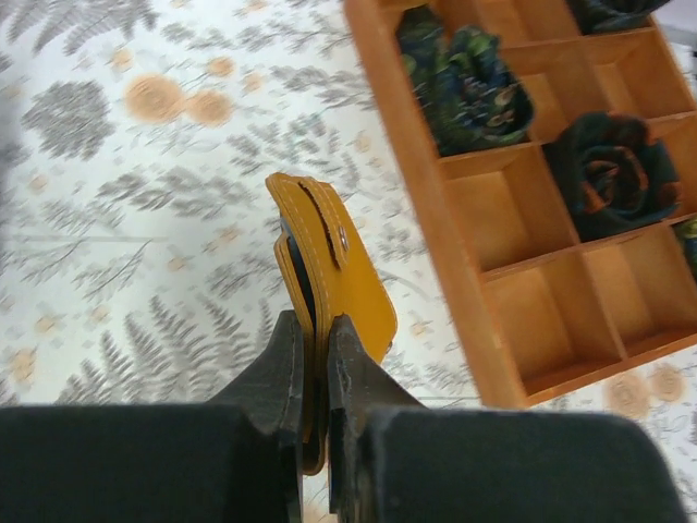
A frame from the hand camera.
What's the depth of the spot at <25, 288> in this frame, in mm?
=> Measured from the camera, the spot at <25, 288> is 287 mm away.
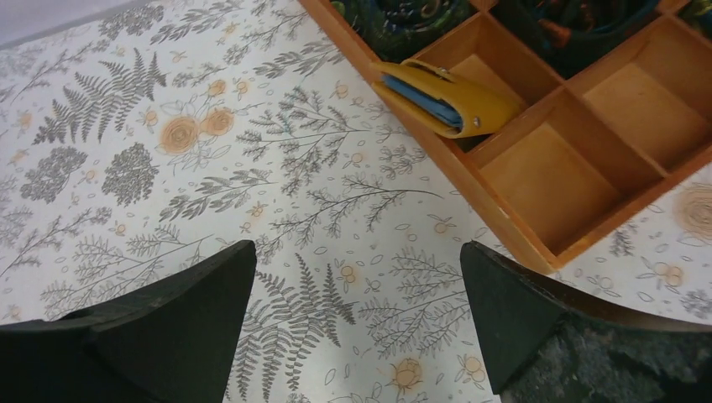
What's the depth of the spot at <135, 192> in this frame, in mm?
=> Measured from the camera, the spot at <135, 192> is 335 mm away.
